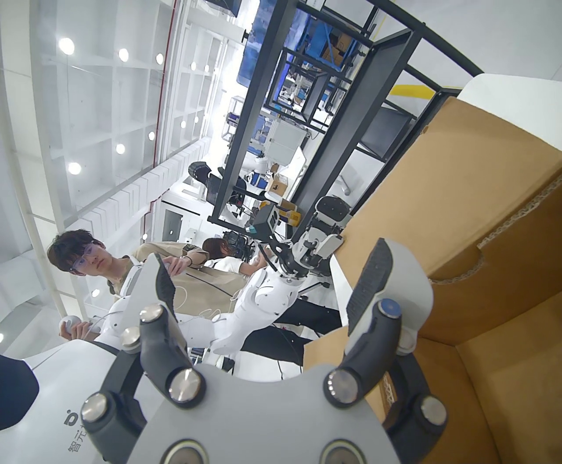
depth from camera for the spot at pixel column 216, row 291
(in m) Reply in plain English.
Measured from the camera, the spot at pixel column 216, row 291 is 0.917 m away.
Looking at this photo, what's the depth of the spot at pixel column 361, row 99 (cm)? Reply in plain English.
The z-distance from the camera to the spot at pixel column 361, row 99 is 67.4 cm.
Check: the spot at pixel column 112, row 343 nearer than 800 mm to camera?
yep
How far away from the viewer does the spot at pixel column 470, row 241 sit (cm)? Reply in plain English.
The distance from the camera to the spot at pixel column 470, row 241 is 17.1 cm.
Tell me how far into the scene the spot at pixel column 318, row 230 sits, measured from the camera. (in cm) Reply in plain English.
From where the picture was taken, the spot at pixel column 318, row 230 is about 40.1 cm away.
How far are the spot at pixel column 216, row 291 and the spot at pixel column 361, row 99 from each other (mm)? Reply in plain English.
A string stretched from the spot at pixel column 216, row 291 to the spot at pixel column 361, row 99 would measure 913 mm.
